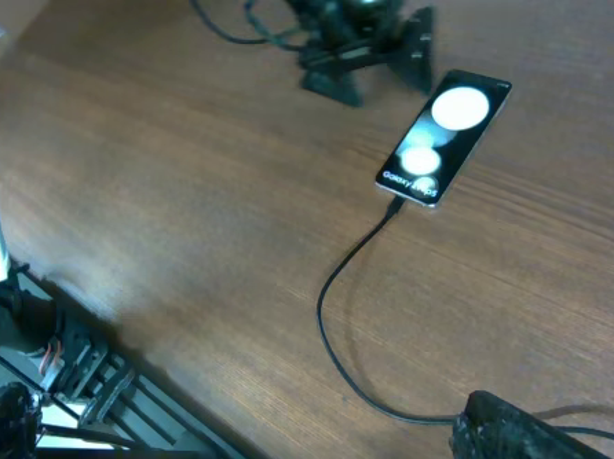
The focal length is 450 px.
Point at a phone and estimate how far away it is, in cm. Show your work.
Location: (461, 109)
Edge pixels: (418, 117), (470, 151)
Size in pixels = sqrt((470 - 418)^2 + (151 - 117)^2) = 62 px
Real size ≈ 6.8 cm
Depth = focal length * real size / size in pixels = 450 * 6.8 / 62 = 49.4 cm
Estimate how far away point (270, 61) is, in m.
0.617
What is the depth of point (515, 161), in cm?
43.9
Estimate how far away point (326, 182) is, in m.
0.505
